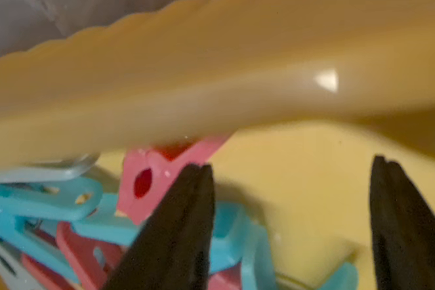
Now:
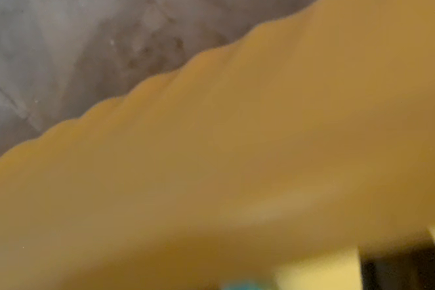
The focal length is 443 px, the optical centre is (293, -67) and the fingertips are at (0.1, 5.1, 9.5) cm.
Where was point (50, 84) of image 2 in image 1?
out of view
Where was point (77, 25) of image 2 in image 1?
out of view
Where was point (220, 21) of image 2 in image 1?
out of view
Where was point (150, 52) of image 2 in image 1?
out of view
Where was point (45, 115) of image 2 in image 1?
[72, 21]
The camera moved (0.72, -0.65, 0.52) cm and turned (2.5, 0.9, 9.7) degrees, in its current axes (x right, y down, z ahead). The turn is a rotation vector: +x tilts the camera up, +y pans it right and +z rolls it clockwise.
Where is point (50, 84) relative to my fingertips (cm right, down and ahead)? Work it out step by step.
Same point in image 1: out of view, so can't triangulate
Depth ≈ 12.0 cm
Right of the camera ≈ -6.6 cm
Down from the camera ≈ 3.8 cm
From the fingertips = (right, down, depth) - fingertips = (-6.6, 3.8, 12.0) - (0.1, 5.1, 9.5) = (-6.7, -1.3, 2.5) cm
Would closing now pinch that exact spot? no
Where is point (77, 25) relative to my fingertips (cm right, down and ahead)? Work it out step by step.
Same point in image 1: out of view, so can't triangulate
Depth ≈ 11.2 cm
Right of the camera = (x - centre x) * depth / focal length = (77 - 293) * 11.2 / 443 = -5.5 cm
Down from the camera = (y - centre y) * depth / focal length = (25 - (-67)) * 11.2 / 443 = 2.3 cm
From the fingertips = (right, down, depth) - fingertips = (-5.5, 2.3, 11.2) - (0.1, 5.1, 9.5) = (-5.6, -2.8, 1.7) cm
Would closing now pinch that exact spot? no
